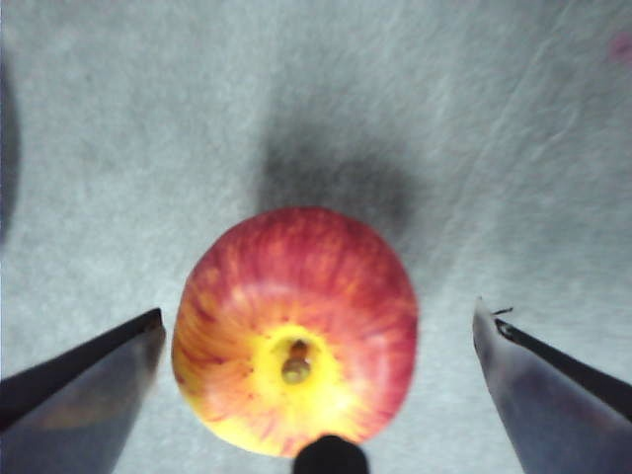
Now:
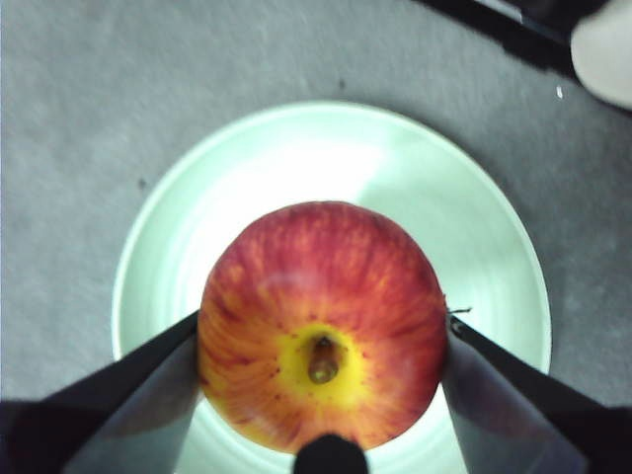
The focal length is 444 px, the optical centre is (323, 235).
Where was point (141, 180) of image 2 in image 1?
out of view
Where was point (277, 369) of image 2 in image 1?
moved
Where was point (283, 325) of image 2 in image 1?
moved
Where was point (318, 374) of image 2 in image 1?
moved
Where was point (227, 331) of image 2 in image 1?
moved
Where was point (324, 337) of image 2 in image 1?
moved
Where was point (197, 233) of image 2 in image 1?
out of view
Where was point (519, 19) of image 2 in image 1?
out of view
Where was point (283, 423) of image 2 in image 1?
moved
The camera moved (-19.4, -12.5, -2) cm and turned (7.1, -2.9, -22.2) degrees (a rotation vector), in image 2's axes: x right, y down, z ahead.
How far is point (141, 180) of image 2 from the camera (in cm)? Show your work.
Same point in image 1: out of view, so can't triangulate
Estimated depth ≈ 24.7 cm
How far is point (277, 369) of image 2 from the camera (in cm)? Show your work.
Same point in image 1: it moved, so can't triangulate
Estimated depth ≈ 10.8 cm
